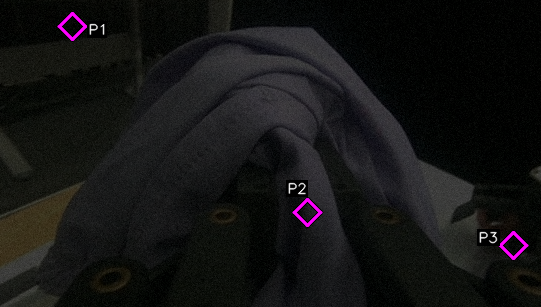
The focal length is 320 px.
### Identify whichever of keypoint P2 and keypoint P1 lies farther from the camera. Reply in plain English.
Keypoint P1 is farther.

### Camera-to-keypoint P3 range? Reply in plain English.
Depth: 45.7 cm.

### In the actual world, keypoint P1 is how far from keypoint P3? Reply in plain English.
About 213.9 cm, straight-line.

